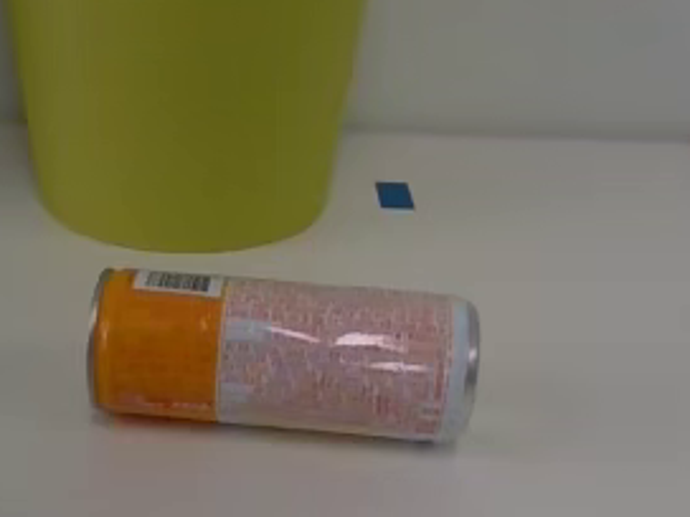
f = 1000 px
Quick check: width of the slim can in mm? The true width of the slim can is 53 mm.
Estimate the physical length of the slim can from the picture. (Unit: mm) Measured end to end, the slim can is approximately 131 mm.
